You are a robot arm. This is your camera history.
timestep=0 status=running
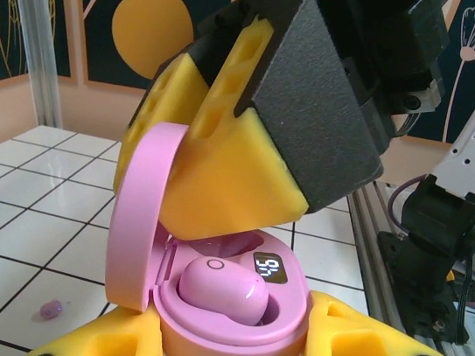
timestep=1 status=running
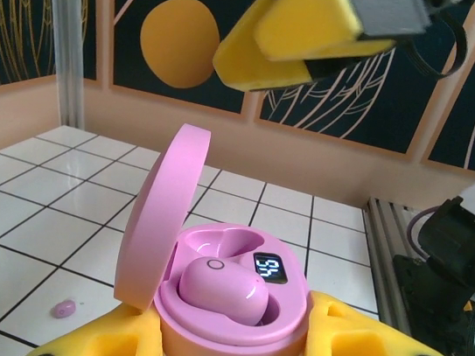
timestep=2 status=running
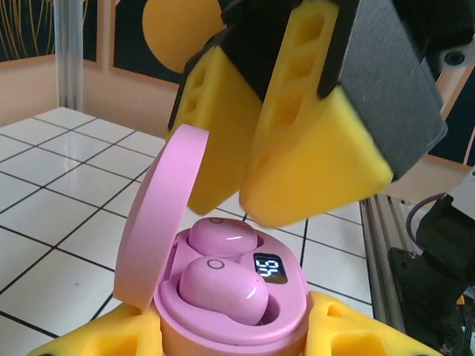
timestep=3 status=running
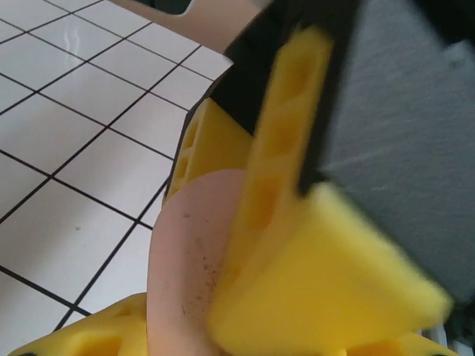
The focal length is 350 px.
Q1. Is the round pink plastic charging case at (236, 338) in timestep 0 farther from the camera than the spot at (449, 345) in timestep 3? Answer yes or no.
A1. No

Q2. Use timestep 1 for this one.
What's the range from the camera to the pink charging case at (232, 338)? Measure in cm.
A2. 7.2 cm

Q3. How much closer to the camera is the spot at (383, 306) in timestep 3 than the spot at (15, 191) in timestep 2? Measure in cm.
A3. 43.0 cm

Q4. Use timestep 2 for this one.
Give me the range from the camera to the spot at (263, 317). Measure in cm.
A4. 8.1 cm

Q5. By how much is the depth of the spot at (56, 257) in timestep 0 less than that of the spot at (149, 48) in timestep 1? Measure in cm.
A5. 32.3 cm

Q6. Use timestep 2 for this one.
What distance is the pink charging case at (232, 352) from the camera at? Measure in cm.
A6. 6.7 cm

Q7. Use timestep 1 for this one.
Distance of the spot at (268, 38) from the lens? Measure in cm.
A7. 14.5 cm

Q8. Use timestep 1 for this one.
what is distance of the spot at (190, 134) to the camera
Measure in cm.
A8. 8.6 cm

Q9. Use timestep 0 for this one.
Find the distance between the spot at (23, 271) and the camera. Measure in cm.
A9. 39.7 cm

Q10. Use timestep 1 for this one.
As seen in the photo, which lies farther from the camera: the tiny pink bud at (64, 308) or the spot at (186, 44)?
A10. The spot at (186, 44)

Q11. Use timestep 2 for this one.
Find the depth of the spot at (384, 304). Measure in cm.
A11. 45.5 cm

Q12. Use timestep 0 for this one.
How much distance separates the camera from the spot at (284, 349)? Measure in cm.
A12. 7.1 cm

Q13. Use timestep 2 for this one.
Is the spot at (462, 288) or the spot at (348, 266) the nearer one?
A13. The spot at (462, 288)

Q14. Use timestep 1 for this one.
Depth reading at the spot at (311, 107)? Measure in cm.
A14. 72.3 cm

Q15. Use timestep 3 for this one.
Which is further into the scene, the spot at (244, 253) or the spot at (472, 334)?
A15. The spot at (472, 334)

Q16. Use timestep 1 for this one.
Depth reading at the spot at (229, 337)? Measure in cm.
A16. 7.2 cm

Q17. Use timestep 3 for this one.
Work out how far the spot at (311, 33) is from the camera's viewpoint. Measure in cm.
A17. 6.5 cm

